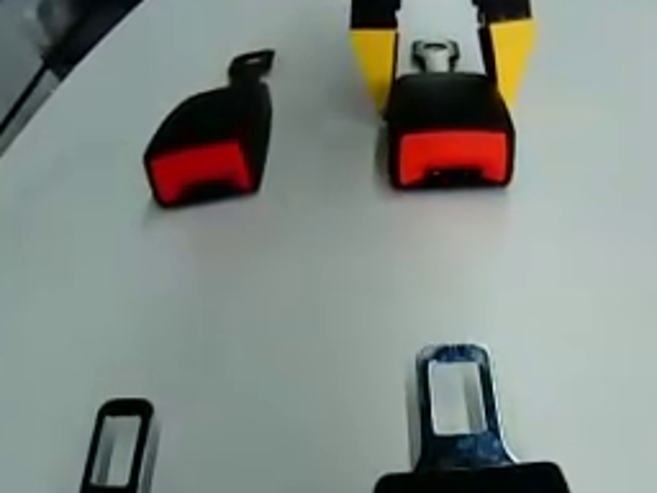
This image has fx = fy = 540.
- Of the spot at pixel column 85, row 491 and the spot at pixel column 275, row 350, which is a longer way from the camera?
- The spot at pixel column 275, row 350.
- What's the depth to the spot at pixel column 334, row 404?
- Approximately 15.9 cm.
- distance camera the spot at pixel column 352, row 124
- Approximately 27.7 cm.
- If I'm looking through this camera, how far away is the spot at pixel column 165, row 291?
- Approximately 21.0 cm.
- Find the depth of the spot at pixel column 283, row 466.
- Approximately 14.7 cm.
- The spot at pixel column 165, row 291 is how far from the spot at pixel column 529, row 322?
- Approximately 13.8 cm.
